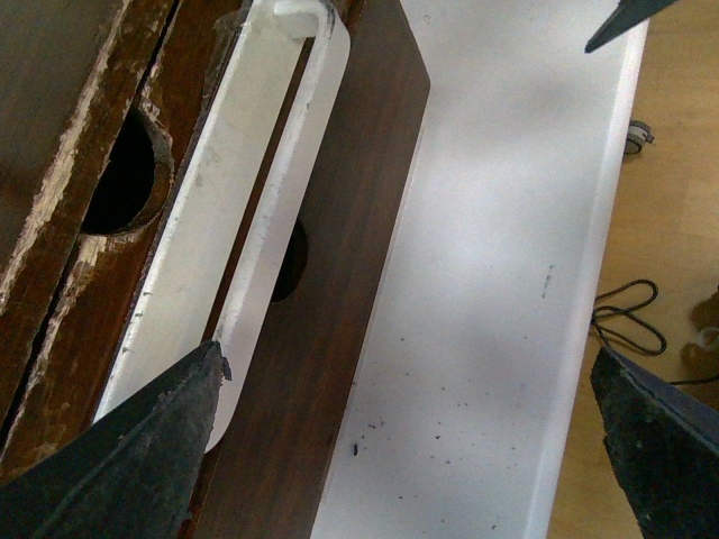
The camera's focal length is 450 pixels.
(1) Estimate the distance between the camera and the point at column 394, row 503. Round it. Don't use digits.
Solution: Twenty-six centimetres
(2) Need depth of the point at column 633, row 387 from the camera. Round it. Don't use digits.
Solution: Eight centimetres
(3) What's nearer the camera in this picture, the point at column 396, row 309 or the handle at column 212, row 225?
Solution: The handle at column 212, row 225
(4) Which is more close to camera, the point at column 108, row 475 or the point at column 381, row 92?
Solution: The point at column 108, row 475
